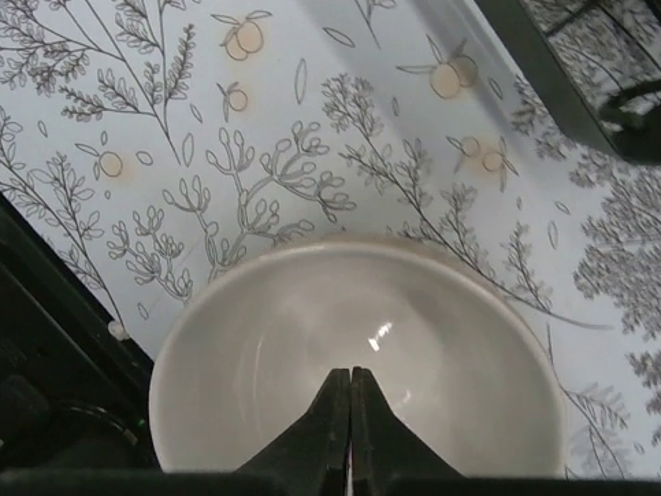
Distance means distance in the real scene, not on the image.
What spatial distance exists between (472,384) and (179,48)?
0.147 meters

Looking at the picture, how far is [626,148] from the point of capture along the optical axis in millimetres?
111

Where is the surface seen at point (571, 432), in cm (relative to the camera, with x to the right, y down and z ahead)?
(9.4, 7.2, 20.0)

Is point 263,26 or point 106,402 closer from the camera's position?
point 263,26

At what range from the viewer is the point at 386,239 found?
0.188m

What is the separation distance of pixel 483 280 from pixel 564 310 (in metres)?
0.031

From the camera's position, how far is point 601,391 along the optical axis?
192 mm

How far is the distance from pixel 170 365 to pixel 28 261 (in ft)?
0.362

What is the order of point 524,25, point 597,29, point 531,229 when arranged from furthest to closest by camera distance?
point 531,229 > point 597,29 > point 524,25

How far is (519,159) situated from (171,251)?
0.420ft

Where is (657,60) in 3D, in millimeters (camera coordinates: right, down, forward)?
(96, -55, 157)

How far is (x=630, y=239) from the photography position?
0.174m

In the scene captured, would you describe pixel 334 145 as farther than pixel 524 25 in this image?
Yes

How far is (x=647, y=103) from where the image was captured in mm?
161

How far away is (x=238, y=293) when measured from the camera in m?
0.151

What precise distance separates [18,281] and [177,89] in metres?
0.108

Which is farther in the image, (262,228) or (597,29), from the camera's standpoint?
(262,228)

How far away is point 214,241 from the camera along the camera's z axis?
0.658 ft

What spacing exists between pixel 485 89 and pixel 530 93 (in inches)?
0.54

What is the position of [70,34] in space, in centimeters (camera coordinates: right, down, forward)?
(-8.6, -7.0, 18.5)

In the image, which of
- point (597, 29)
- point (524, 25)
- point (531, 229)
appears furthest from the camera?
point (531, 229)

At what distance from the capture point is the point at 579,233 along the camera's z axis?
17.6 centimetres

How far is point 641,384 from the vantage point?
0.189 metres
